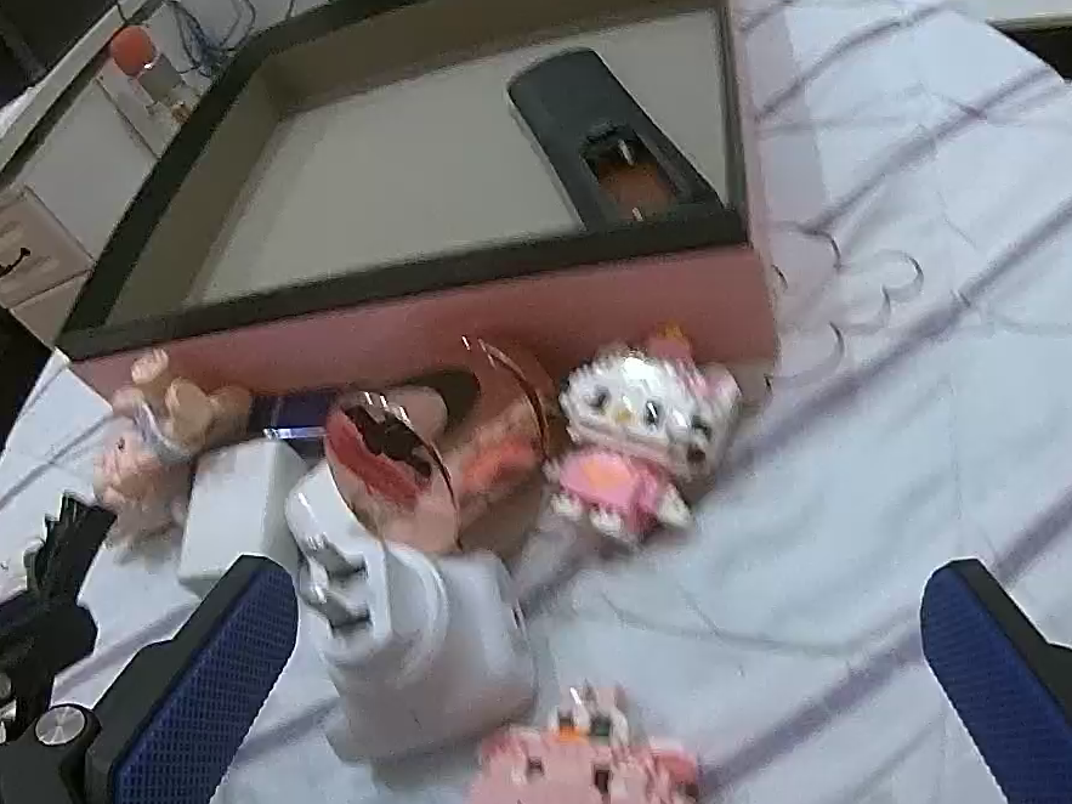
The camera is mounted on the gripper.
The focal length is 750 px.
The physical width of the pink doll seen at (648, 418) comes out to 2 inches.
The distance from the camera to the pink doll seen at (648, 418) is 8 inches.
